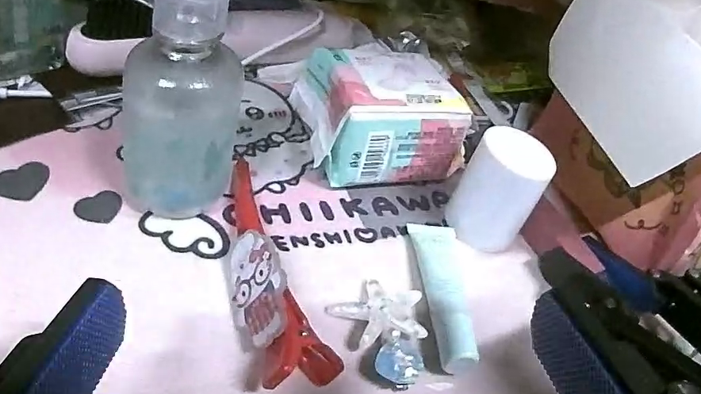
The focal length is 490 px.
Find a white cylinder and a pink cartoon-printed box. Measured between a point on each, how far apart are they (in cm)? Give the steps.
White cylinder: pixel (511, 170), depth ~ 20.6 cm
Pink cartoon-printed box: pixel (695, 113), depth ~ 16.5 cm
Offset in the image plane ~ 8.1 cm
Depth offset = 20.6 - 16.5 = 4.1 cm
Straight-line distance = sqrt(offset in the image plane**2 + depth offset**2) = sqrt(8.1**2 + 4.1**2) = 9.1 cm
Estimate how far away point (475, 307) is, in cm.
20.5
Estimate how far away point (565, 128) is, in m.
0.292
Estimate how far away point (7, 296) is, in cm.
15.2
